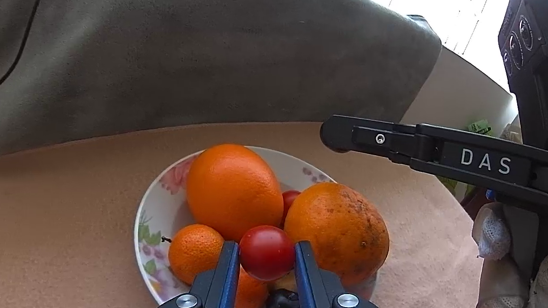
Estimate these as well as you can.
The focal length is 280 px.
Q1. Which half of the photo could be discarded by mistake without losing the part of the white floral plate at (164, 213), right or left?
A1. right

Q2. To crop the dark fruit at (283, 303) out of the photo while keeping the red cherry tomato at (266, 247), which edge should you trim from: top or bottom?
A2. bottom

